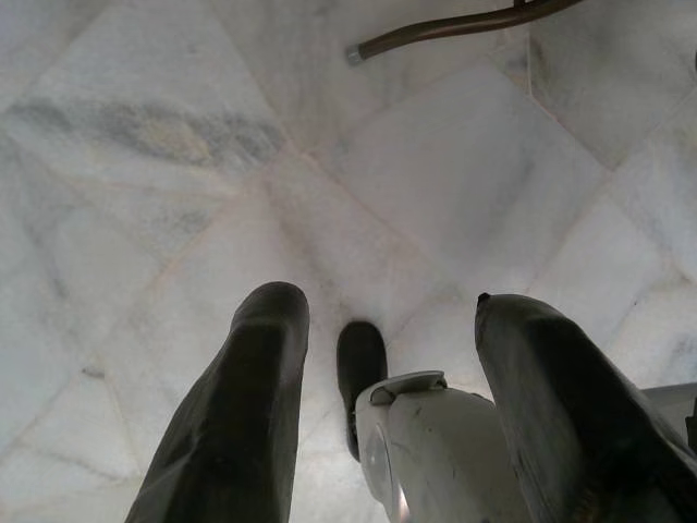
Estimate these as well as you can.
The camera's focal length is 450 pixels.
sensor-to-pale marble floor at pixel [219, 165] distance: 65.2 cm
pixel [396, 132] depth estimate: 66.5 cm
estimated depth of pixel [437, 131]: 67.0 cm
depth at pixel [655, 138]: 69.5 cm
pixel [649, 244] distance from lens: 68.8 cm
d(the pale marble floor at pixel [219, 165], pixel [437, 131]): 33.2 cm
